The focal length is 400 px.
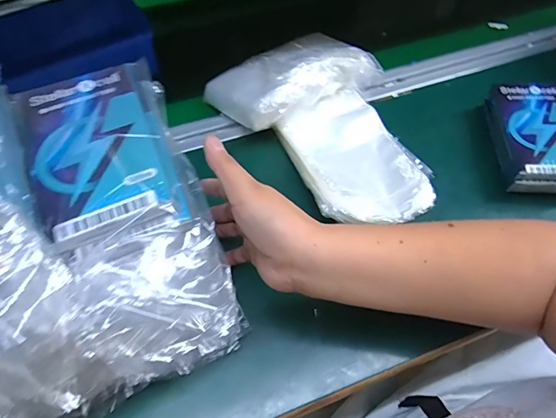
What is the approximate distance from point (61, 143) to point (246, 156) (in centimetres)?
24.1

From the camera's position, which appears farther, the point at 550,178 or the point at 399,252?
the point at 550,178

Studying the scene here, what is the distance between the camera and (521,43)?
0.565 meters

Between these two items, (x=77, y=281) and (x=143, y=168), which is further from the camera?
(x=143, y=168)

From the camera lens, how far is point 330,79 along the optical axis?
45.9 cm

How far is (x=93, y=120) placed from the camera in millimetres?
273

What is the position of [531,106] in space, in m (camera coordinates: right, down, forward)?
(0.283, -0.114, 0.435)

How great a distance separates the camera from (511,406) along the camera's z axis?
29.3 centimetres

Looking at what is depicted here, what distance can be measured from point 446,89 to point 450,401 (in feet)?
1.222

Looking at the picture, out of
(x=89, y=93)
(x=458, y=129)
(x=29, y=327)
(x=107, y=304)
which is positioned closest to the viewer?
(x=29, y=327)

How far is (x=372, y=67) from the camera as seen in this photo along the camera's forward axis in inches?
18.72

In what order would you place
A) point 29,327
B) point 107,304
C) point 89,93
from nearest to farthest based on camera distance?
point 29,327 → point 107,304 → point 89,93

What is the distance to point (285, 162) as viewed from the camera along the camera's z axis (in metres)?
0.472

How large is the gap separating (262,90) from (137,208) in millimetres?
236

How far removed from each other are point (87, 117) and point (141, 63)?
6.5cm

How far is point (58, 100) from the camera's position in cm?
28.8

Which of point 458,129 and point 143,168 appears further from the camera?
point 458,129

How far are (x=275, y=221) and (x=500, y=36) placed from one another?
53.1 centimetres

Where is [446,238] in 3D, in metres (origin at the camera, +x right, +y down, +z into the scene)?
(0.119, 0.021, 0.277)

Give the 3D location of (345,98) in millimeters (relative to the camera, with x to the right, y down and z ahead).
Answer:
(81, -131, 472)

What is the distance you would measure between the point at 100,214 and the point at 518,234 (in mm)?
277

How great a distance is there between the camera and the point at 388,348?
1.269ft

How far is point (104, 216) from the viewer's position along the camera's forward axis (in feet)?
0.784
